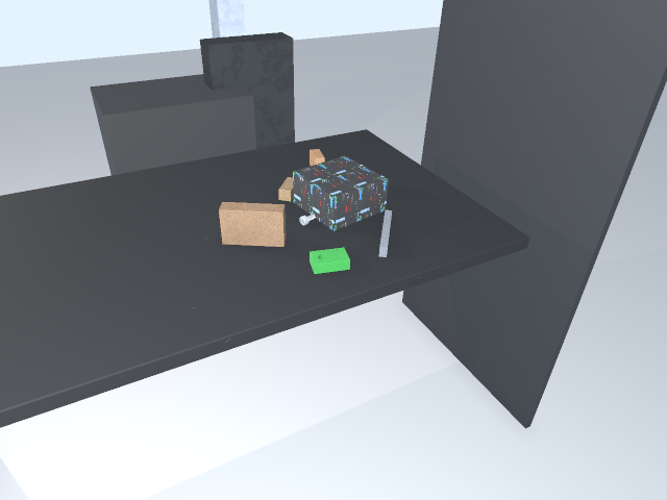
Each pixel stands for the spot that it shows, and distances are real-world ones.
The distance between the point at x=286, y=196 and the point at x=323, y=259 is 9.5 inches.
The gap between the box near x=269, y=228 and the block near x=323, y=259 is 2.5 inches.
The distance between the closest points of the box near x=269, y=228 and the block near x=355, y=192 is 3.6 inches.
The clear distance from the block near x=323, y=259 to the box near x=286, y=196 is 8.7 inches.
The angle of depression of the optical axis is 35 deg.
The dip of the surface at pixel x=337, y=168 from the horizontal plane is 0 deg.
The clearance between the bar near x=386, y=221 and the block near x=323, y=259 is 2.5 inches.
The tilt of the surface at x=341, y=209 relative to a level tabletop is 90 deg.
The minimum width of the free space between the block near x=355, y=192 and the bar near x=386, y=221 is 1.0 inches.
